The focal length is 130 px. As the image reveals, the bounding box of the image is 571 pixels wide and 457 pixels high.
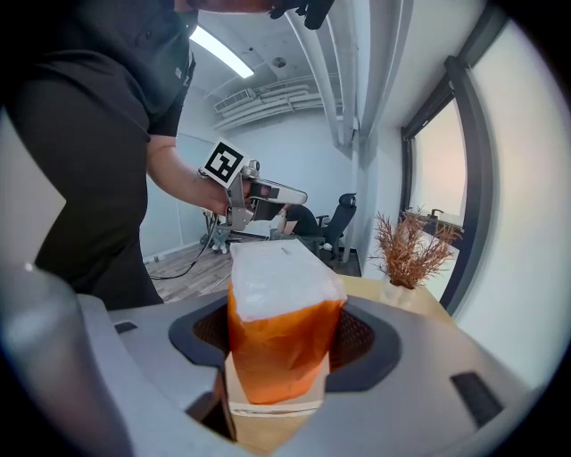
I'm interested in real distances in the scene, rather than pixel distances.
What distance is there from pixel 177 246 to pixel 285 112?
3.594m

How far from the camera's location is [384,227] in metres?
0.316

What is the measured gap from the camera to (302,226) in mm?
1500

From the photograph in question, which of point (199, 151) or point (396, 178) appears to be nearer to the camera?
point (396, 178)

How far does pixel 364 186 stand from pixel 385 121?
3.843 ft

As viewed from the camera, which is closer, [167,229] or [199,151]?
[167,229]

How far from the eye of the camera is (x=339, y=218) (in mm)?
1560

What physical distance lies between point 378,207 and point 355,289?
44.87 inches

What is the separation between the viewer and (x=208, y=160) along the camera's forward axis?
20.8cm

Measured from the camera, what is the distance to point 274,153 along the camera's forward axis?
2.623 meters

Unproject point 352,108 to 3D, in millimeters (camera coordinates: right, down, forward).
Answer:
(686, -1220, 1041)

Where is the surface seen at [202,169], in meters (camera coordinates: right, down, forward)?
(-0.152, -0.104, 0.212)

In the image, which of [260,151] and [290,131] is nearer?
[290,131]

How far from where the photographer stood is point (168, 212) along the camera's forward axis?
208.2 cm

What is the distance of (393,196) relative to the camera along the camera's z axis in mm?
1127

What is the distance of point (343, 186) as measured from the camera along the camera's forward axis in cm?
230.8

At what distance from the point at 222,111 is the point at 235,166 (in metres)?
3.352
